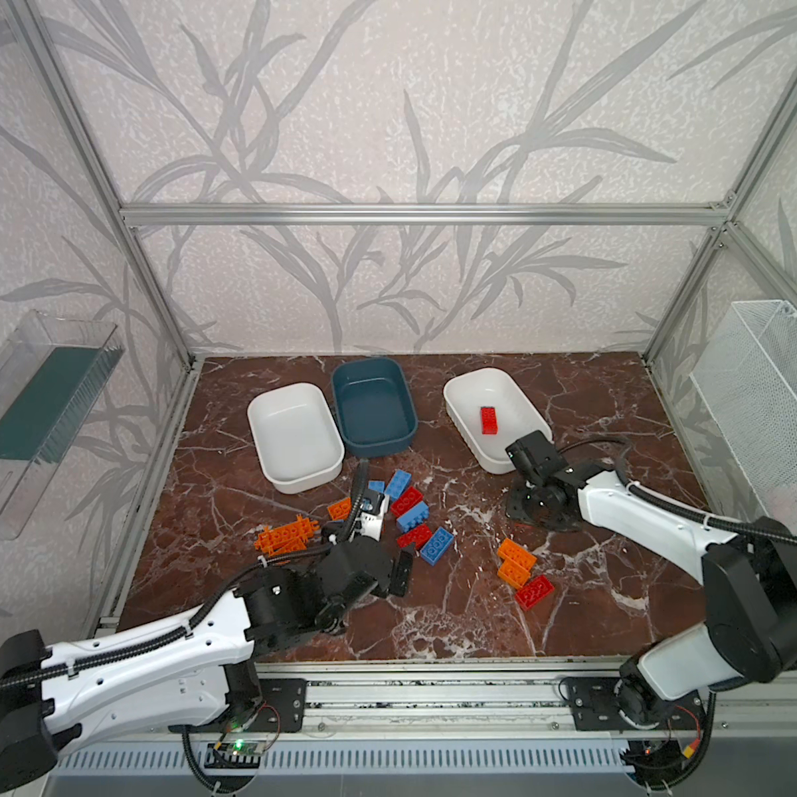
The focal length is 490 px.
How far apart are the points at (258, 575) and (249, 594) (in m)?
0.034
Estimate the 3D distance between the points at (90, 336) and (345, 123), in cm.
59.6
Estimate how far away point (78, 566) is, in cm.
87.3
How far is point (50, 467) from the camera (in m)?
0.640
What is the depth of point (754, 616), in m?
0.440
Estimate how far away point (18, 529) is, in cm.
58.9
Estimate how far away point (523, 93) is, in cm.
82.1
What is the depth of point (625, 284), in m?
1.121
